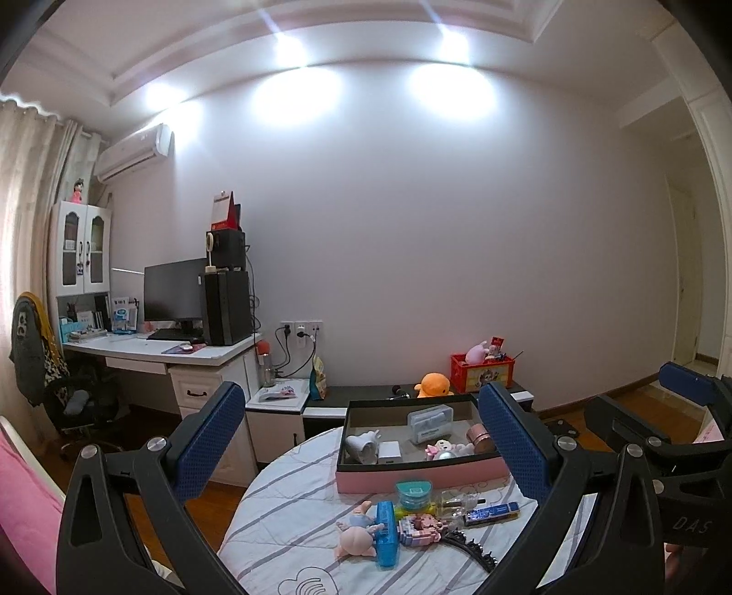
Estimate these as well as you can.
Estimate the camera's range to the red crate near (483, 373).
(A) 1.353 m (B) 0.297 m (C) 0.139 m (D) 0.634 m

A

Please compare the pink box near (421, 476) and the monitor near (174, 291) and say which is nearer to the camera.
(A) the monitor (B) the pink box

B

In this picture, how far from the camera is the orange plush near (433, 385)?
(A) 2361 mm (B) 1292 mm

B

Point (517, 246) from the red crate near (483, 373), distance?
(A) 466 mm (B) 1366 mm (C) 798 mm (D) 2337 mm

C

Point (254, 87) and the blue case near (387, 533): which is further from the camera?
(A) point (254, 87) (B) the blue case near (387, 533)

A

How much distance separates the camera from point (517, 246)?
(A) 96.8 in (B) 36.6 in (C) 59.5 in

C

